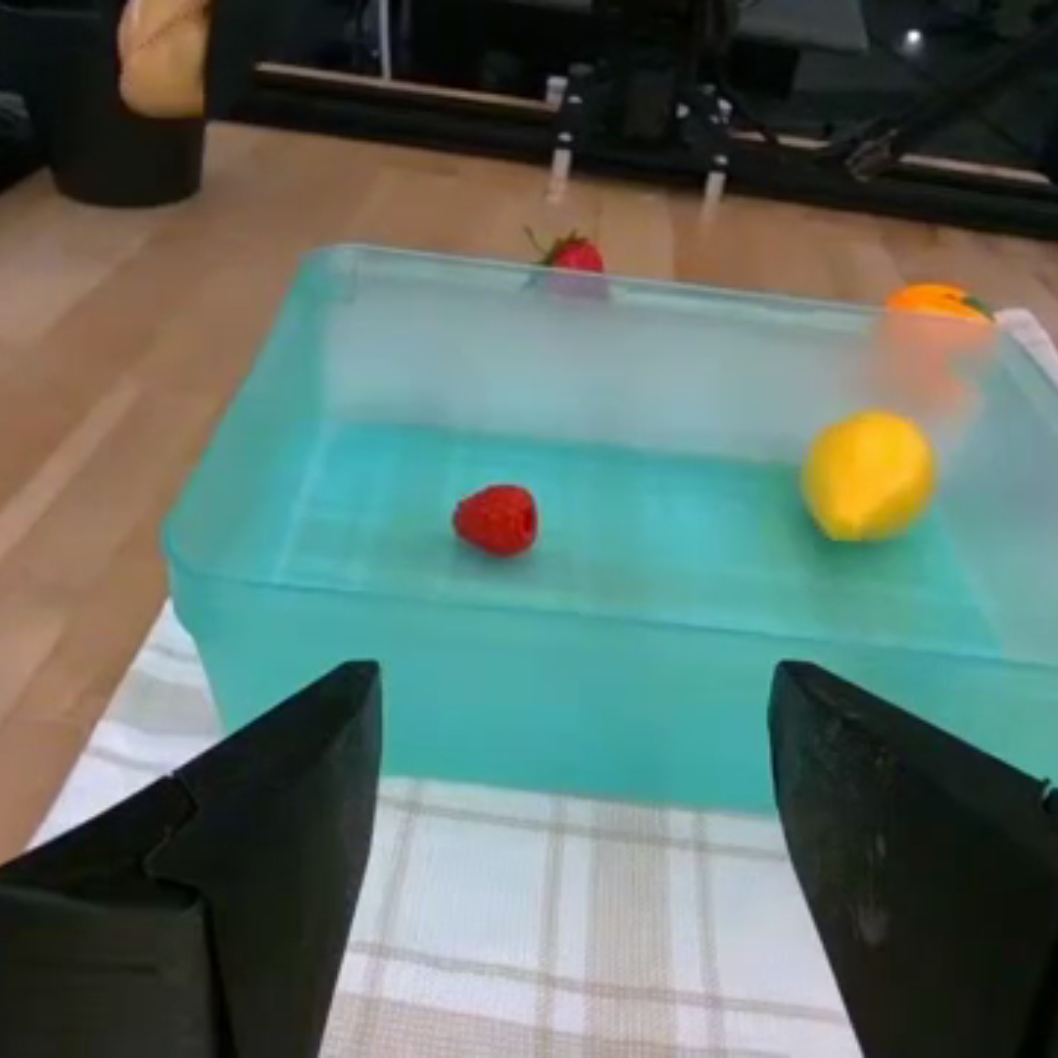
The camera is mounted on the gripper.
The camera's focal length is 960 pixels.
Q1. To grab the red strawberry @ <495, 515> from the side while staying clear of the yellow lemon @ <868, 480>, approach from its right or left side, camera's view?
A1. Left

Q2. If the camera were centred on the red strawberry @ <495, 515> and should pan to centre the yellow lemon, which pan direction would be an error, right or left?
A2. Left

